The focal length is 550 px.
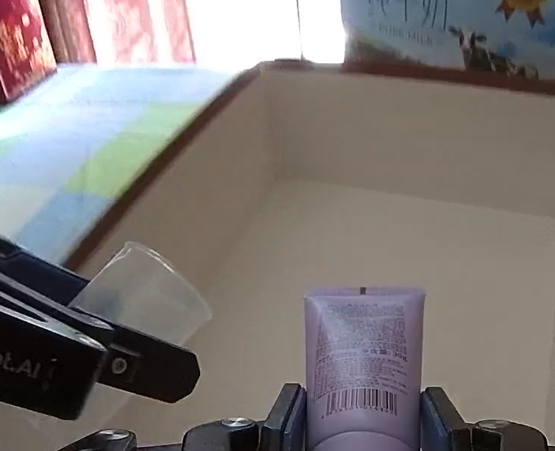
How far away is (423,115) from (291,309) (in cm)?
16.7

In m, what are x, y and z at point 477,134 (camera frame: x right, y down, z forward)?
(0.142, -0.067, 0.384)

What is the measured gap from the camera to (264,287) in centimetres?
39.1

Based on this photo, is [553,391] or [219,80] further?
[219,80]

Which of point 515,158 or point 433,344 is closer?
point 433,344

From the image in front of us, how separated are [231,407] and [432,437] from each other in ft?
0.750

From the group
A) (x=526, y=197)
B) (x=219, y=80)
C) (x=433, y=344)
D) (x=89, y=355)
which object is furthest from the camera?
(x=219, y=80)

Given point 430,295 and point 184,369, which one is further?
point 430,295

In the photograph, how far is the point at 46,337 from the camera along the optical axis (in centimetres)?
11.7

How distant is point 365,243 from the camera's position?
1.346ft

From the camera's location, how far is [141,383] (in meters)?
0.157

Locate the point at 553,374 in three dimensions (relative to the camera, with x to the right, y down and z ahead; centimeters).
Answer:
(15.9, 8.6, 29.2)

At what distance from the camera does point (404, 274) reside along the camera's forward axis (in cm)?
38.1

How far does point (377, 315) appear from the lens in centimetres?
14.6

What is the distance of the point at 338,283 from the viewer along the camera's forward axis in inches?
15.14

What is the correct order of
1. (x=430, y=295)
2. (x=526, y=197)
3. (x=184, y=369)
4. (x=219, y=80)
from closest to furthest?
(x=184, y=369) → (x=430, y=295) → (x=526, y=197) → (x=219, y=80)

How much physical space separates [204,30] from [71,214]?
1.225 meters

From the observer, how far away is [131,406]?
1.061 ft

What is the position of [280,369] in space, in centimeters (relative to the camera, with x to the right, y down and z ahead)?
(0.1, 8.7, 33.4)

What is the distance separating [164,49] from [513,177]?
1.479 metres

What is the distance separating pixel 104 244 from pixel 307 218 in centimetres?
19.2

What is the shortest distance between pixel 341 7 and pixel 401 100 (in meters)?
0.193

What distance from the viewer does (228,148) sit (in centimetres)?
40.0
